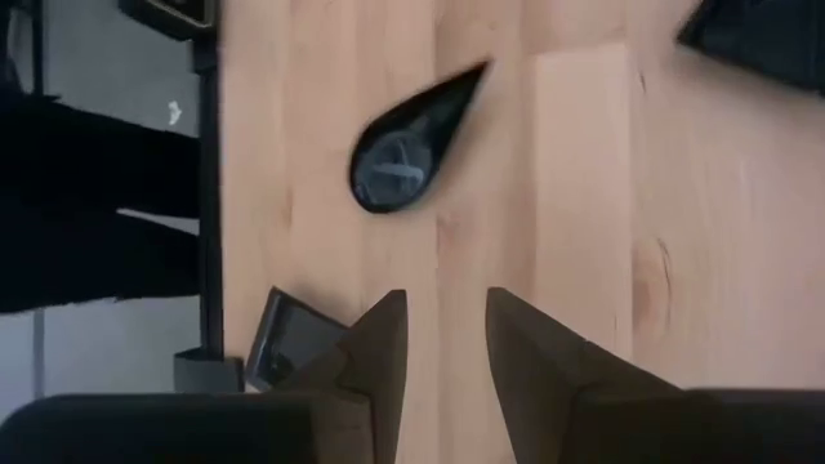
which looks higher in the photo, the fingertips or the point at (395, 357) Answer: the fingertips
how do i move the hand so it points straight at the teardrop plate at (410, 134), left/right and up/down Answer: 0.010 metres to the left and 0.030 metres up
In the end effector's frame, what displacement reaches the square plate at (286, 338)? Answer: 0.079 metres to the left, 0.080 metres down and 0.103 metres forward
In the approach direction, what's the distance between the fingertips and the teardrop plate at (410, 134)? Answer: about 0.113 metres
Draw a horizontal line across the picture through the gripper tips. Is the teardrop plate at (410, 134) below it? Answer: no
